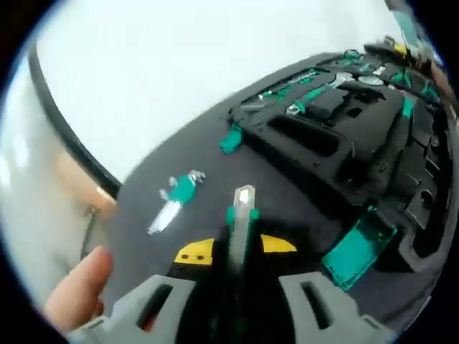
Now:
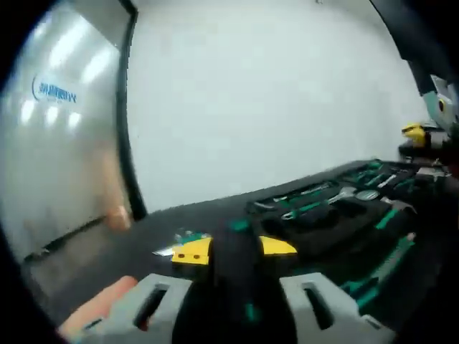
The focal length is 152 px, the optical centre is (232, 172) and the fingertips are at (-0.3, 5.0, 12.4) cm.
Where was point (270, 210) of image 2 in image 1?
[262, 109]
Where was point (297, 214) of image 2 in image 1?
[304, 104]
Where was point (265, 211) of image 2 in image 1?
[256, 112]
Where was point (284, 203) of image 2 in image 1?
[275, 97]
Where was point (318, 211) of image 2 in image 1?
[330, 96]
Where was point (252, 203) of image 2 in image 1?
[237, 108]
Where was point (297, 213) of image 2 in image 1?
[305, 103]
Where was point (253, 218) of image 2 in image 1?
[246, 124]
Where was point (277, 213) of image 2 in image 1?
[277, 108]
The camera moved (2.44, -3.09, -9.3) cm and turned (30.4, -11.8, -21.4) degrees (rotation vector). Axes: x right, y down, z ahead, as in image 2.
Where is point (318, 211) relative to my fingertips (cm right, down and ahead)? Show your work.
Same point in image 1: (330, 96)
Lens distortion: too large to triangulate
Estimated depth ≈ 24.1 cm
Right of the camera ≈ 16.0 cm
Down from the camera ≈ 7.3 cm
Offset = (right, down, depth) - fingertips = (16.0, 7.3, 24.1) - (-0.3, 5.0, 12.4) = (16.3, 2.3, 11.7) cm
Would closing now pinch that exact spot? no
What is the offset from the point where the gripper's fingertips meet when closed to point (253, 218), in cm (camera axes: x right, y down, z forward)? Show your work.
Same point in image 1: (246, 124)
Lens distortion: small
Corrected for the turn = (246, 124) rotated by (-30.4, 11.8, 21.4) degrees = (280, 220)
Parallax in x = 280 - 253 = 27 px
Pixels from centre = 280 - 232 = 48 px
Depth = (focal length × move right - pixels from centre × move ahead) / parallax = (152 × 2.44 - 48 × (-9.3)) / 27 = (370.88 - (-446.4)) / 27 = 817.28 / 27 = 30.3 cm
Right of the camera ≈ 4.4 cm
Down from the camera ≈ 9.7 cm
Offset = (right, down, depth) - fingertips = (4.4, 9.7, 30.3) - (-0.3, 5.0, 12.4) = (4.7, 4.7, 17.9) cm
Would closing now pinch that exact spot? no
